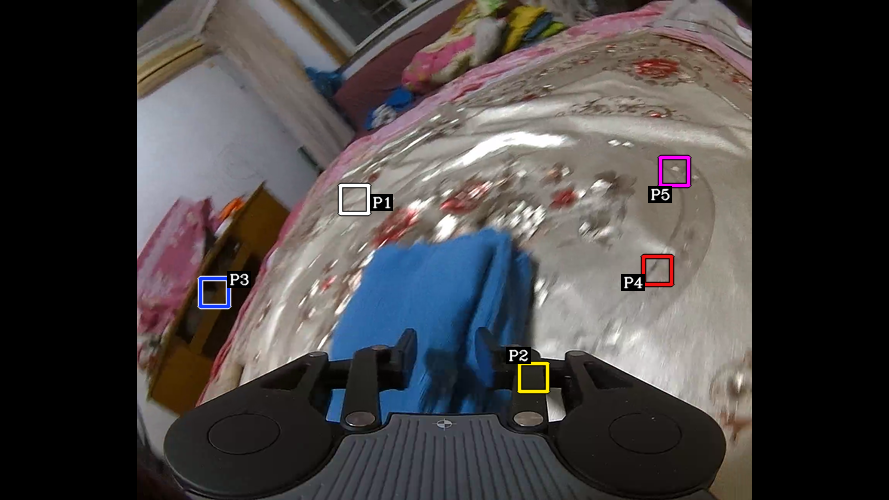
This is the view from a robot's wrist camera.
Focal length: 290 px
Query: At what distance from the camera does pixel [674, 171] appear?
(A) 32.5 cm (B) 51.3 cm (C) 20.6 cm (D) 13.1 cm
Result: C
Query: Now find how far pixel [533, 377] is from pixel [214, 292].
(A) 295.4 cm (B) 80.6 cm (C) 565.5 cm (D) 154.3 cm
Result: D
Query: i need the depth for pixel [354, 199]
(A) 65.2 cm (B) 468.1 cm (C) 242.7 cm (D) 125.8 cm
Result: A
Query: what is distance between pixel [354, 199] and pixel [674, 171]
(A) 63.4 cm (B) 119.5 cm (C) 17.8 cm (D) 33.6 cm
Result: A
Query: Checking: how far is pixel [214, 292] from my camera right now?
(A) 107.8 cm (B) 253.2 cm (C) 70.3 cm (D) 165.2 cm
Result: A
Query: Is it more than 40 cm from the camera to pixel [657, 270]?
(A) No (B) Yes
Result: A
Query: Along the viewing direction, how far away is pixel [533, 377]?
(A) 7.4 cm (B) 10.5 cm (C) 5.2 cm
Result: A
